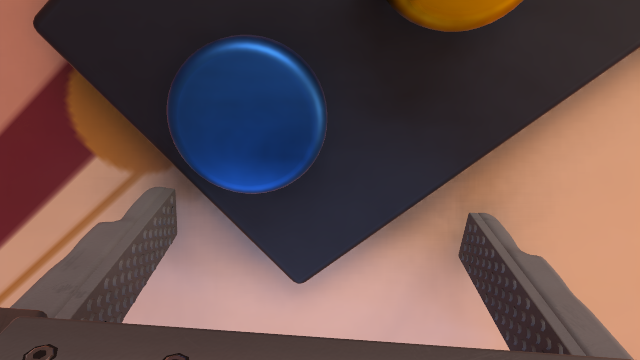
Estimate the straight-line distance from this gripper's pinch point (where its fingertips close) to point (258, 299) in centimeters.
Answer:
5.6

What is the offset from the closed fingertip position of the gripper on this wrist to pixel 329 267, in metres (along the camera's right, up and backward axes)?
(0.004, -0.022, -0.023)

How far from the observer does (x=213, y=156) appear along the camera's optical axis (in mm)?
116

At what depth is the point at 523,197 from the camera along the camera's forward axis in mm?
173

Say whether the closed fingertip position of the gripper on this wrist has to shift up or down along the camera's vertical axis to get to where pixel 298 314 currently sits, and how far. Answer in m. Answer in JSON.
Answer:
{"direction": "down", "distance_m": 0.046}

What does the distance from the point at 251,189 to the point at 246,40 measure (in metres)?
0.040

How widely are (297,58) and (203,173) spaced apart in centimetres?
4.1

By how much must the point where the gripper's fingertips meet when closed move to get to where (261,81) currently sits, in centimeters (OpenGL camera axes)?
(-1.6, 4.2, 5.5)

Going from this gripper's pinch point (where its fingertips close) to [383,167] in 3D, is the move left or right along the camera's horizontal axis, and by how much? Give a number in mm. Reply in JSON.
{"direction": "right", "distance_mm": 22}

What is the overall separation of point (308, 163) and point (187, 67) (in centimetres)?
4.0

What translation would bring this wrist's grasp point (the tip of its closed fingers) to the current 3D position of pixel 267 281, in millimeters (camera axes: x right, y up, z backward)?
(-24, -29, -26)

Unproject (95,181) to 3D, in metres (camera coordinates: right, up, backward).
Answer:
(-0.092, -0.001, -0.172)

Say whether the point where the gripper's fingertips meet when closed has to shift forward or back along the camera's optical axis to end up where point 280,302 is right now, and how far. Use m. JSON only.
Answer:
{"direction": "forward", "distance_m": 0.031}

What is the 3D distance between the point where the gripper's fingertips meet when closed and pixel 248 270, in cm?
4.7

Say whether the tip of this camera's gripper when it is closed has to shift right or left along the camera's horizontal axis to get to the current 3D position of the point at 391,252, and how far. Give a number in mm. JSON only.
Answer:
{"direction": "right", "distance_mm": 31}

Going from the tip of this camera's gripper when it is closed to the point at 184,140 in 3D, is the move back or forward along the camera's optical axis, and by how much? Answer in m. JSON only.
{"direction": "back", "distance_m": 0.048}

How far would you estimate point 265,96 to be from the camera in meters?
0.110

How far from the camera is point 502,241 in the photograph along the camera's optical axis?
14.0 cm

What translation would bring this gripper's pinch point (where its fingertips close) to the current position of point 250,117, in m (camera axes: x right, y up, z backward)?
(-0.019, 0.033, 0.051)

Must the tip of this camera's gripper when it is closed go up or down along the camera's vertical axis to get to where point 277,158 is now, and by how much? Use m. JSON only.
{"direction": "up", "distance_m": 0.023}
